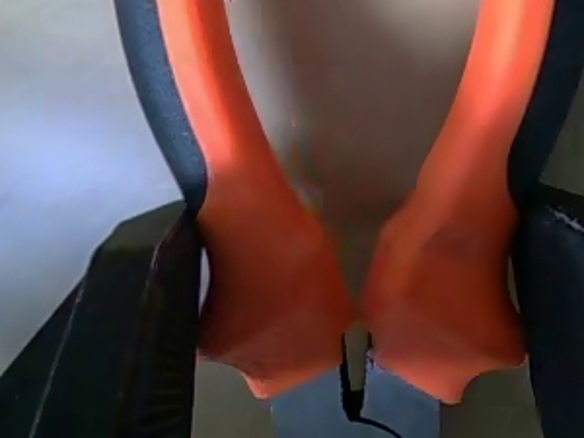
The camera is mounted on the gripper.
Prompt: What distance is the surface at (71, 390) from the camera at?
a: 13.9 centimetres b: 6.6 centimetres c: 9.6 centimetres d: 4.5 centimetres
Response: b

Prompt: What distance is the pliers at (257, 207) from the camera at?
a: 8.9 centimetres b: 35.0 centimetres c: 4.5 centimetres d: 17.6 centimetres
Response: a

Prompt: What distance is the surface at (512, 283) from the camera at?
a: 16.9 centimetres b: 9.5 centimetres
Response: b

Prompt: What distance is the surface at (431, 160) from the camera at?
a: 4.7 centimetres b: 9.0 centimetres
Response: b

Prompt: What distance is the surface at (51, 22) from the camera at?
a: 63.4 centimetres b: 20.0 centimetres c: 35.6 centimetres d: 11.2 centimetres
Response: d

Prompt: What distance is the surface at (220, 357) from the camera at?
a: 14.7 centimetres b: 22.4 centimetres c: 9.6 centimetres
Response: c

